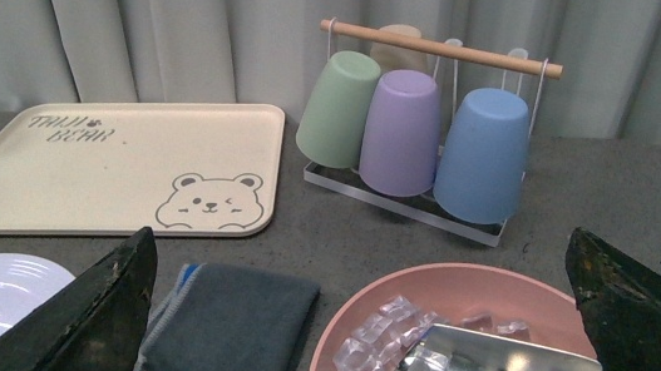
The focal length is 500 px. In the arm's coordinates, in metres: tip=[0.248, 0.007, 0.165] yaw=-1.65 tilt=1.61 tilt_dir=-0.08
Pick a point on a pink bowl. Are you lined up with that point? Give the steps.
Pink bowl: at (473, 271)
Where the gripper would land, going straight down: below the image
Offset right in the image ≈ 0.098 m
Offset up in the image ≈ 0.178 m
Image right, in the arm's axes = (cos(yaw), sin(yaw)) = (cos(-1.65), sin(-1.65)) = (-0.079, -0.997)
Image up, in the arm's axes = (-sin(yaw), cos(yaw)) = (0.997, -0.079)
Move = offset right × image right + offset up × image up = 0.098 × (-0.079, -0.997) + 0.178 × (0.997, -0.079) = (0.170, -0.112) m
Target = tip + move = (0.248, 0.007) + (0.170, -0.112) = (0.418, -0.105) m
Distance to move = √(0.170² + (-0.112)²) = 0.204 m
Lined up (within 0.02 m)? 0.204 ≥ 0.02, so no
